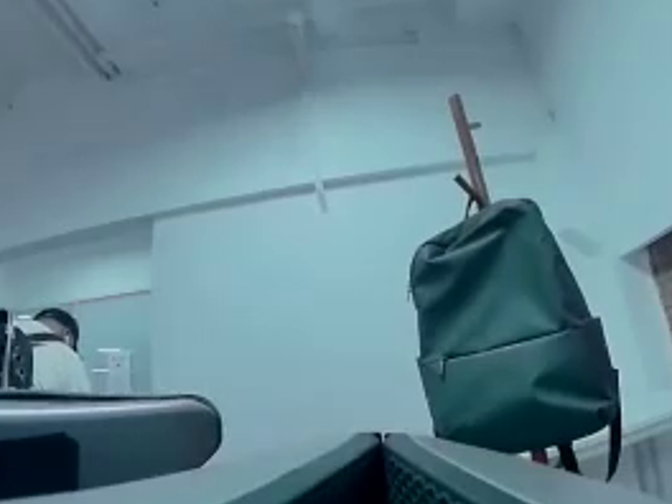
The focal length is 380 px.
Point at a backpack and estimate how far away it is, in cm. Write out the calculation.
Pixel: (512, 332)
Edge pixels: (419, 358), (590, 309)
Apparent size = √((590 − 419)² + (358 − 309)²) = 178 px
Actual size ≈ 29.3 cm
Distance from the camera = focal length × actual size / apparent size = 380 × 29.3 / 178 = 62.6 cm
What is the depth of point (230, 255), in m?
1.857
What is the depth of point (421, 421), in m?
1.641
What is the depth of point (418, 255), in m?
0.731
